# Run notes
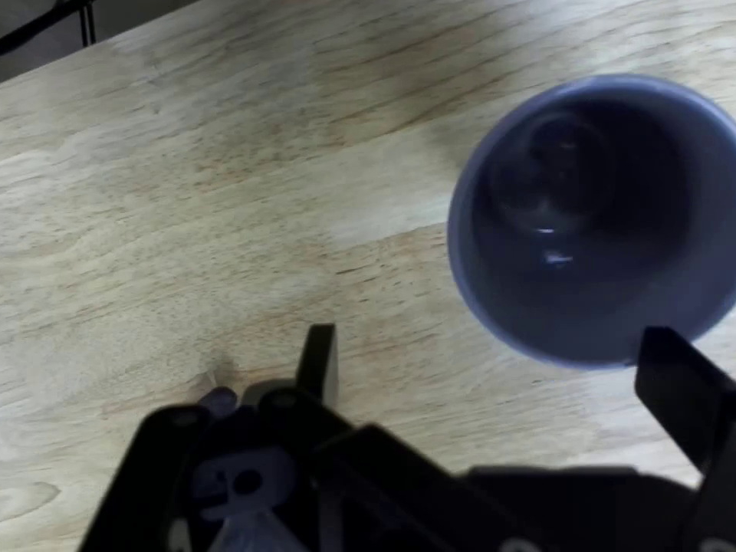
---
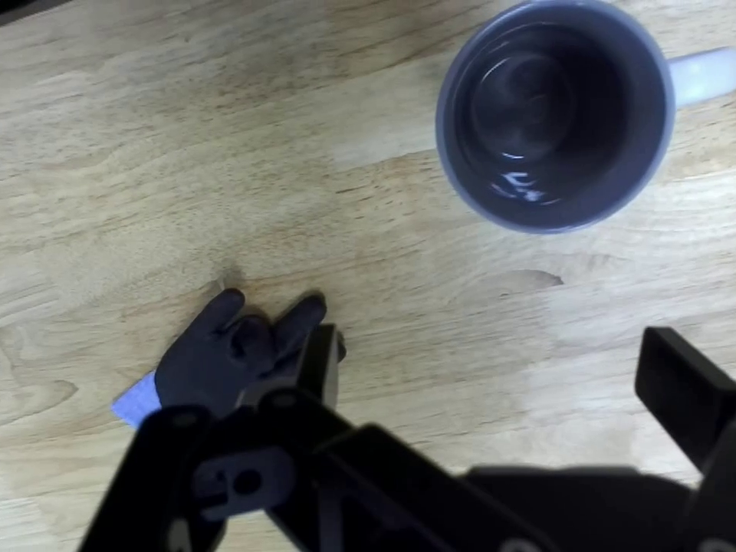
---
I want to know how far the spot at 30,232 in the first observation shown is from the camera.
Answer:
13.2 inches.
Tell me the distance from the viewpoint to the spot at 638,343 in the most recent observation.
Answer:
14.0 inches.
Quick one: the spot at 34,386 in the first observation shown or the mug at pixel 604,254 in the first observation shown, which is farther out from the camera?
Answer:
The spot at 34,386 in the first observation shown.
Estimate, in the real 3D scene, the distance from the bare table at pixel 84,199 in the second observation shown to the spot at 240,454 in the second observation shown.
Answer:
13.3 inches.
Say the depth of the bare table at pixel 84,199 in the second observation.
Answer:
15.4 inches.
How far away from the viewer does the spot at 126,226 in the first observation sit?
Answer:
12.7 inches.
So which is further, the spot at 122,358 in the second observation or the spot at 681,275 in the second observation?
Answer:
The spot at 122,358 in the second observation.
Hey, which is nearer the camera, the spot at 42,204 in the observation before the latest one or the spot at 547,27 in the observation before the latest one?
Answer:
The spot at 547,27 in the observation before the latest one.
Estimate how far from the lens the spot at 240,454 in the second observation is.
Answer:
4.4 inches.
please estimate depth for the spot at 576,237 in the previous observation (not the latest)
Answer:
10.1 inches.
